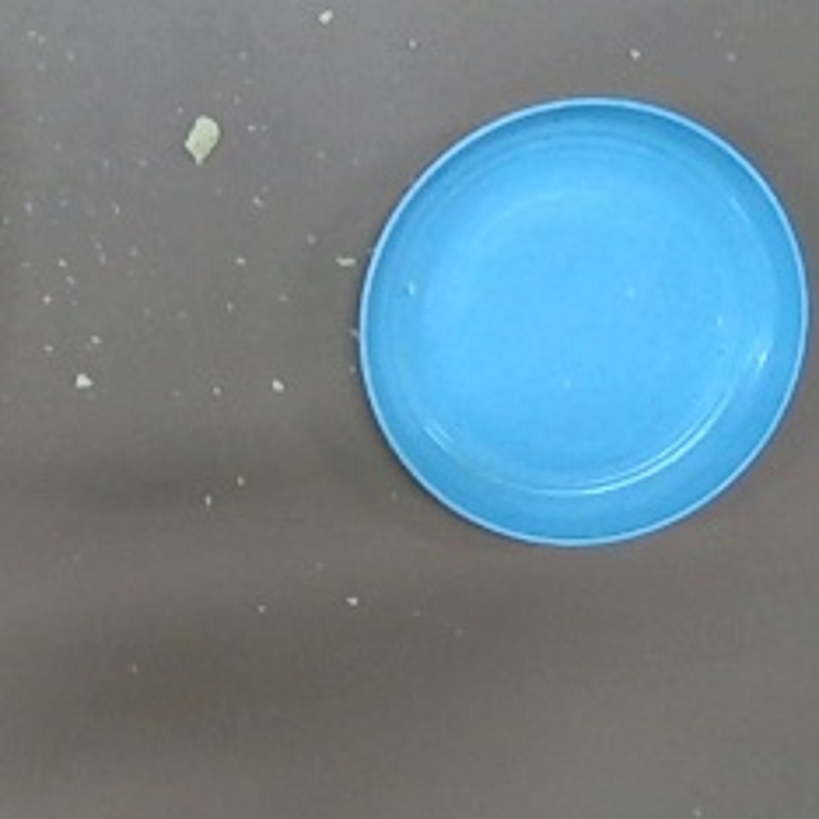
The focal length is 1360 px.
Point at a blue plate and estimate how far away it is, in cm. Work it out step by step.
Location: (582, 295)
Opposite edges: (584, 99), (584, 544)
Span in pixels = 544 − 99 = 445 px
True span ≈ 19.9 cm
Depth = focal length × true span ÷ span in pixels = 1360 × 19.9 ÷ 445 = 60.8 cm
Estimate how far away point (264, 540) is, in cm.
64.0
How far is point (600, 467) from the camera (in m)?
0.63
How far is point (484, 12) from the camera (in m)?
0.59
